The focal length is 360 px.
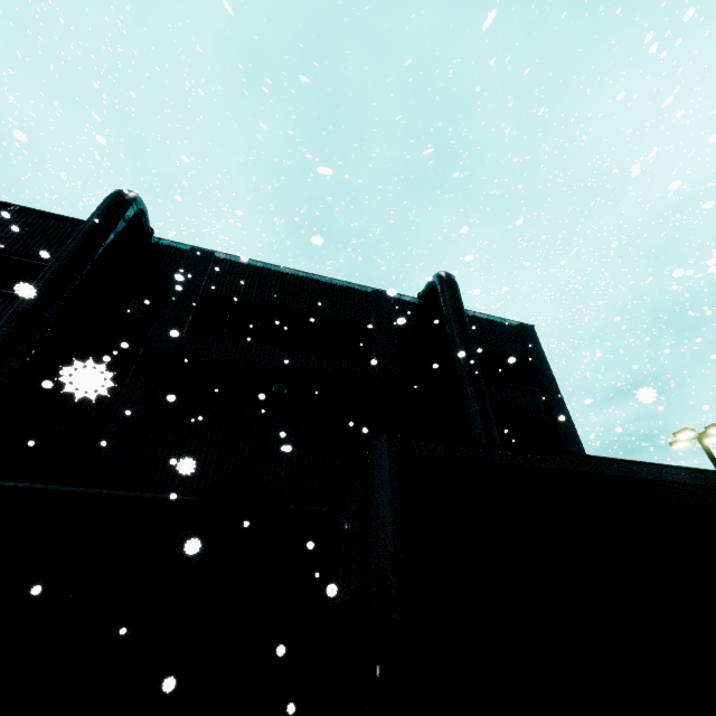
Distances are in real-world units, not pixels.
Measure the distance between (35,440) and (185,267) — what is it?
762cm

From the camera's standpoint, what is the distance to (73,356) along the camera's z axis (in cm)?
1096

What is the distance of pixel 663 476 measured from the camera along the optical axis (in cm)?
451

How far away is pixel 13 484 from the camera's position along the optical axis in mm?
8453

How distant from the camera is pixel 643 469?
14.8ft

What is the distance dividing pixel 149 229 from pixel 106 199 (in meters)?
2.47

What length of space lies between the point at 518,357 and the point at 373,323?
745cm

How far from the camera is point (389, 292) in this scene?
4.34 metres

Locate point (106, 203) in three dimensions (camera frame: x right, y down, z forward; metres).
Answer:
(-8.86, -5.47, 12.63)

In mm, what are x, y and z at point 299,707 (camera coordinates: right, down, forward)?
(-1282, 7633, 7816)

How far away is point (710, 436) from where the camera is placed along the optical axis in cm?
1753

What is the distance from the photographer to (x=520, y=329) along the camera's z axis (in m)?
18.4

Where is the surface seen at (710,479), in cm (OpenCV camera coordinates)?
(462, 159, 469)

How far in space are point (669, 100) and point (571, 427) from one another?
38.0 ft

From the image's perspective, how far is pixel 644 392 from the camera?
9.04 ft

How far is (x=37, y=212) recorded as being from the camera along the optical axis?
44.9ft

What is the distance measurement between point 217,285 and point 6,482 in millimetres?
8729
